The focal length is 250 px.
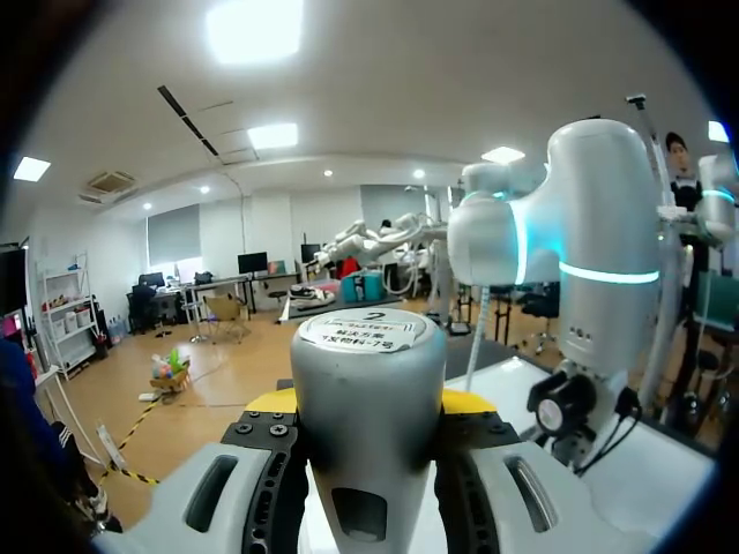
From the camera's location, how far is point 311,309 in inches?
56.57

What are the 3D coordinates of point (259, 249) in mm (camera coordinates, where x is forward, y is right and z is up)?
(4405, -2291, 711)

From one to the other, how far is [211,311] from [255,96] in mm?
2736

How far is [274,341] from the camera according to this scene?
3038 mm

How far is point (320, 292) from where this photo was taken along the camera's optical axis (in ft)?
5.163

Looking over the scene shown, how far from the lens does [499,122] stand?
7.666 feet

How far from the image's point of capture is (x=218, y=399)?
1.610 m

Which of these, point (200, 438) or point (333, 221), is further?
point (333, 221)

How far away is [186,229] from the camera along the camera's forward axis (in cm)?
395.1

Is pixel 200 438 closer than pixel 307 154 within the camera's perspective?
Yes

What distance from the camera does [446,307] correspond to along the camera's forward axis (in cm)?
229.7

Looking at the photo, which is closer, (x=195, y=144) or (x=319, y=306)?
(x=319, y=306)

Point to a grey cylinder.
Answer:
(368,462)

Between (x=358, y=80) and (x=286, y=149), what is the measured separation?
5.759 feet

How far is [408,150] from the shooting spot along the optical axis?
354.4 centimetres

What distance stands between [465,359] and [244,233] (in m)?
4.878

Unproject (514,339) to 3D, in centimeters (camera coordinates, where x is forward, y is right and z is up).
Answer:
(241.6, 157.7, -61.4)

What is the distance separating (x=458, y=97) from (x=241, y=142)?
2640mm
